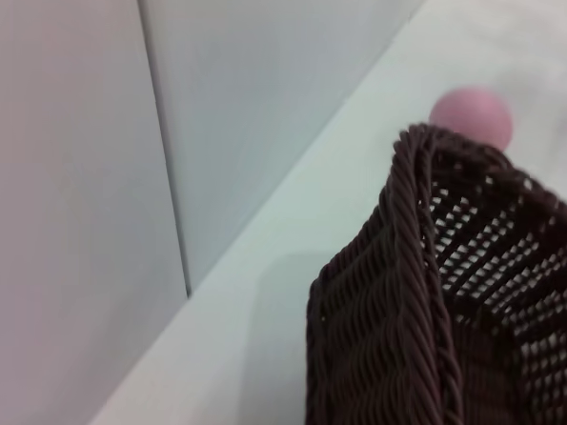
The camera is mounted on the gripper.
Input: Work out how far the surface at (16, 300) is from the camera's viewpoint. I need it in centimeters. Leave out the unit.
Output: 27.2
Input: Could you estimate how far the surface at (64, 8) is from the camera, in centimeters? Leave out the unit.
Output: 22.6
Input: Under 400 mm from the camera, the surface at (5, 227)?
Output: Yep.
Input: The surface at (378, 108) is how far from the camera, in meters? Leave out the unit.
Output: 0.578
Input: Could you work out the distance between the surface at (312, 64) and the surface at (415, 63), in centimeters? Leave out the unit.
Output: 20.4
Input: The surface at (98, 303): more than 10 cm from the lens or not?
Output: Yep.
